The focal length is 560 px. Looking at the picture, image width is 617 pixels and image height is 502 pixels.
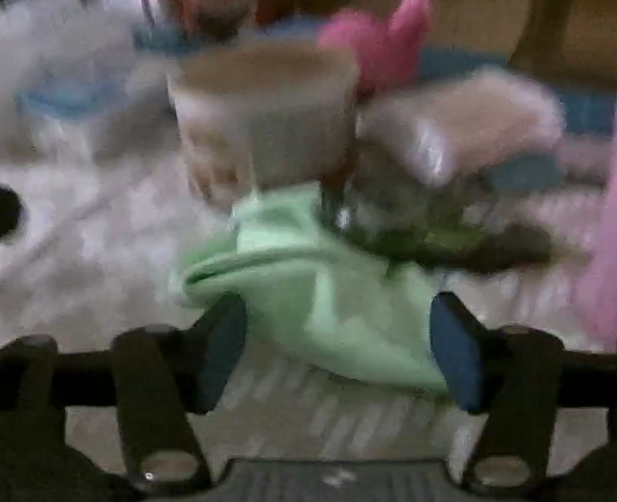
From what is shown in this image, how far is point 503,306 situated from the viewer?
186 millimetres

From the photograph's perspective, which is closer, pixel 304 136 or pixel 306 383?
pixel 306 383

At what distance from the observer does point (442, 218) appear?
201 mm

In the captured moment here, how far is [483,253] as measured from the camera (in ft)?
0.644

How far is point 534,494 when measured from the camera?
5.8 centimetres

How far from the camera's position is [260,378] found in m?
0.166

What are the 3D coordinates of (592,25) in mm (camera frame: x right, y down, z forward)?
(237, -182, 401)

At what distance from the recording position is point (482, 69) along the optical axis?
39.1 cm

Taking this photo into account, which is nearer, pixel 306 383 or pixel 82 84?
pixel 306 383

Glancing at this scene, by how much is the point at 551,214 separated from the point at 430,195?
0.058 m

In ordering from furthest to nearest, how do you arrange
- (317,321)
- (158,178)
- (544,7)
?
(544,7), (158,178), (317,321)

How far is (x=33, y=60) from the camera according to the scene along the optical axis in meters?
0.295

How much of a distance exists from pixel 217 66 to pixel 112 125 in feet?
0.282

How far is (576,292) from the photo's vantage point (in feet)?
0.606

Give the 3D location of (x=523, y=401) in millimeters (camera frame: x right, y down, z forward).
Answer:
(29, 22, 73)

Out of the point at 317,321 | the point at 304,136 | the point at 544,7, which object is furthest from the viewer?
the point at 544,7

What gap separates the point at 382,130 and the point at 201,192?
0.082 metres

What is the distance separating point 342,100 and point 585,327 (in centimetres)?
12.2

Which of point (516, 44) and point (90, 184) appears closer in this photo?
point (90, 184)

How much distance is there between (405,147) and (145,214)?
0.387ft

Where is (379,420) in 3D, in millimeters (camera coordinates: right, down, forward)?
(19, 48, 152)

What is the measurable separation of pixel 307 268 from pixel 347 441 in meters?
0.050

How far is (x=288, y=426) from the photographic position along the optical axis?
15.8cm
